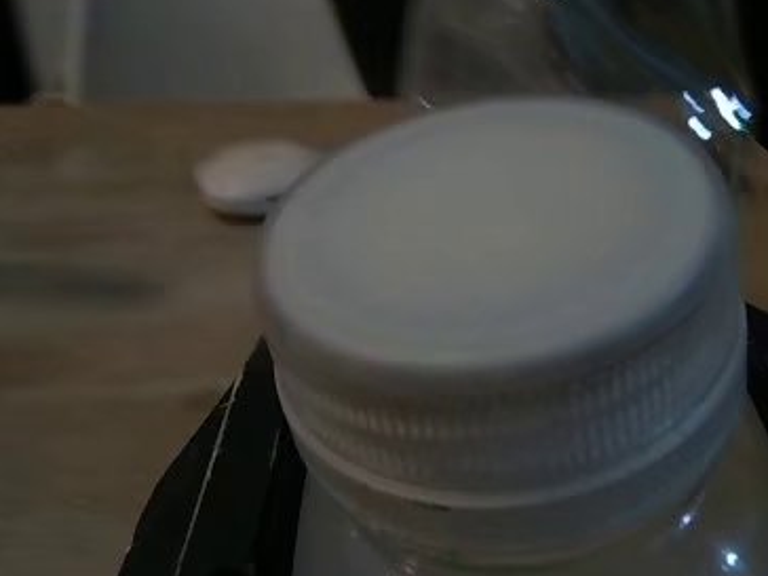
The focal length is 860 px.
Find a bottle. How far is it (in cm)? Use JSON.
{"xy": [549, 513], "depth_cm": 6.0}
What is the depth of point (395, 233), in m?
0.068
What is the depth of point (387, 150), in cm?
8.0
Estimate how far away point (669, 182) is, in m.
0.070
